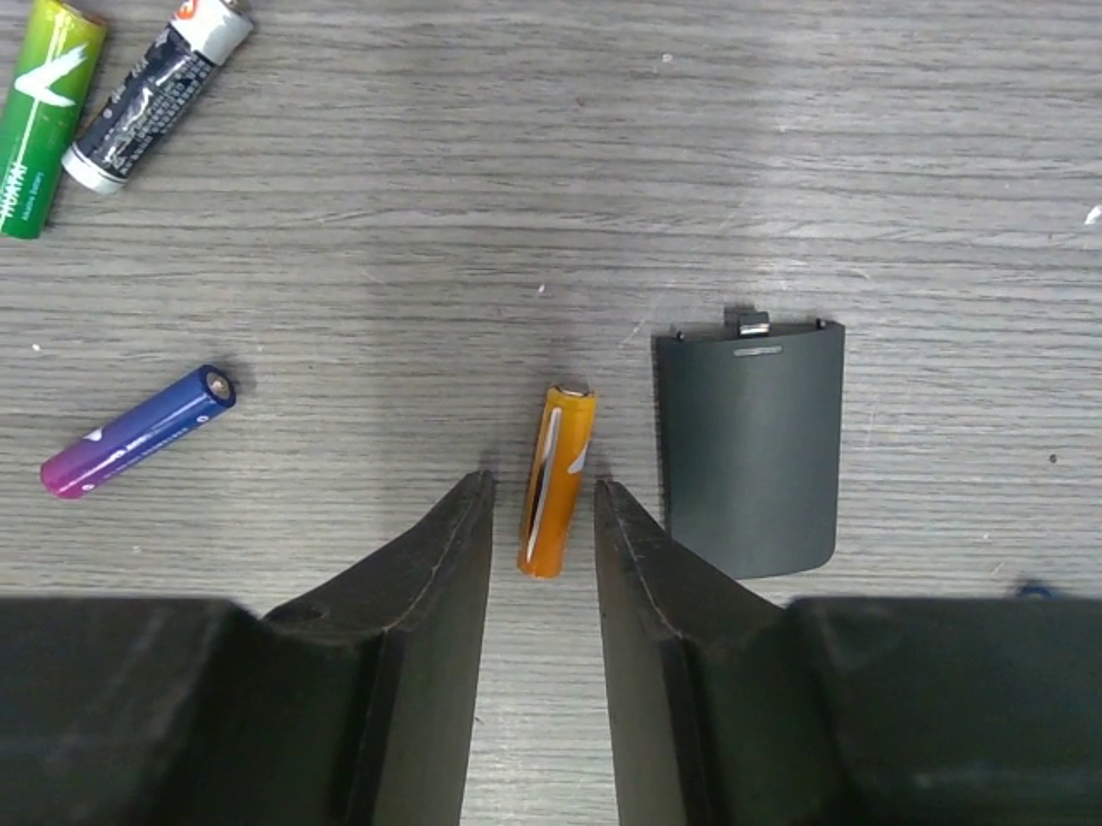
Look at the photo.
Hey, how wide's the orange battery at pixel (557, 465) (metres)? The orange battery at pixel (557, 465): about 0.011 m.
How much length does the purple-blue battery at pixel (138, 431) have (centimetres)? It's 4.4 cm long.
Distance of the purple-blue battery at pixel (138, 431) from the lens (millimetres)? It's about 135 mm away.
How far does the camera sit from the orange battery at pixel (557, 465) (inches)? 5.6 in.
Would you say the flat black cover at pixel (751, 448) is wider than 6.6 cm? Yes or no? no
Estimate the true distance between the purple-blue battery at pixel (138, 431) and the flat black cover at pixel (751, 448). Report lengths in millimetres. I get 126 mm.
